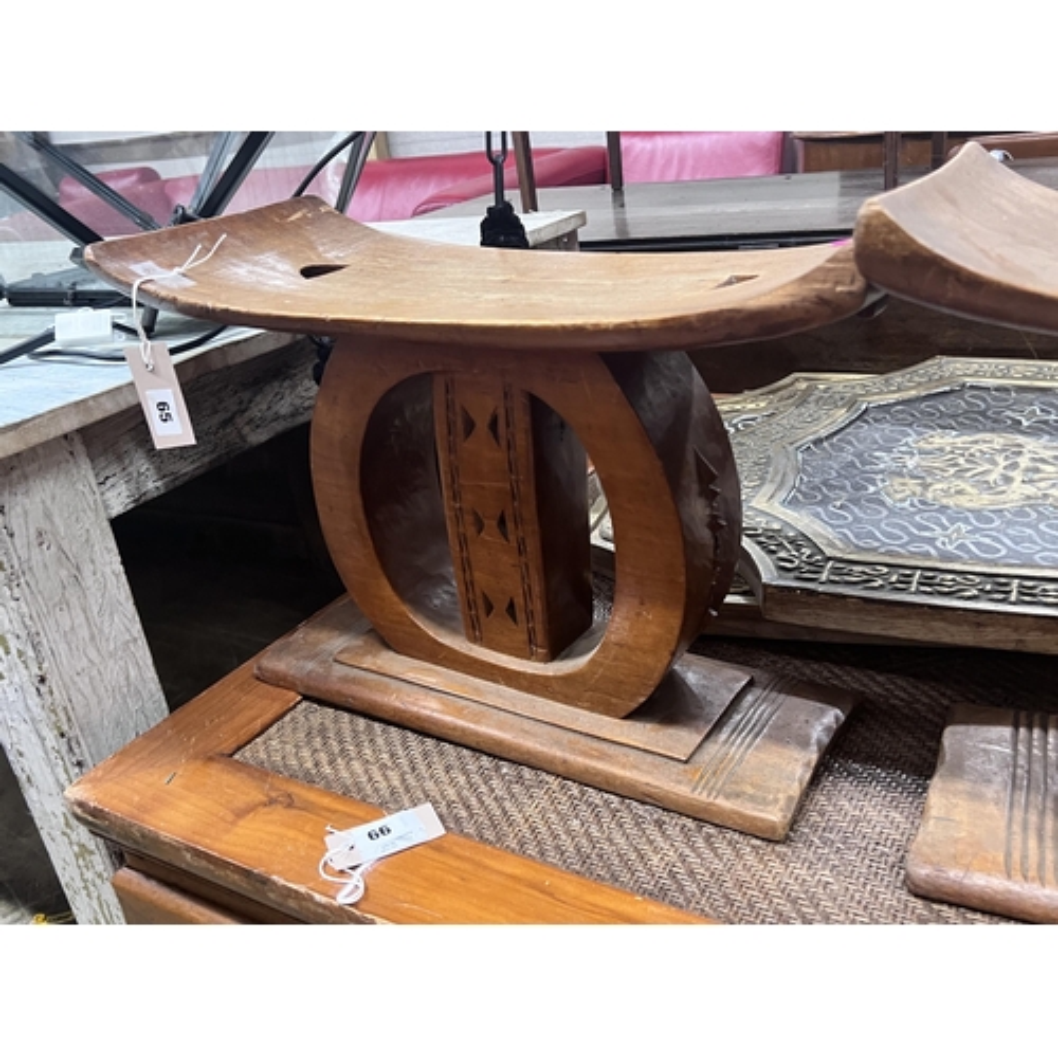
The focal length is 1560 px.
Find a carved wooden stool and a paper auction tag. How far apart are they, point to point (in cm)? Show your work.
Carved wooden stool: at (513, 491), depth ~ 76.8 cm
Paper auction tag: at (384, 836), depth ~ 75.5 cm
Gap in the image plane ~ 17.9 cm
Depth gap = 76.8 - 75.5 = 1.3 cm
Distance = sqrt(gap in the image plane**2 + depth gap**2) = sqrt(17.9**2 + 1.3**2) = 17.9 cm
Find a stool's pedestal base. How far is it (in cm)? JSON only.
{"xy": [635, 756], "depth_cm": 77.0}
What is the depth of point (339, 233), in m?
0.907
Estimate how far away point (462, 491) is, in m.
0.786
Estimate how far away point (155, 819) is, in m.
0.787
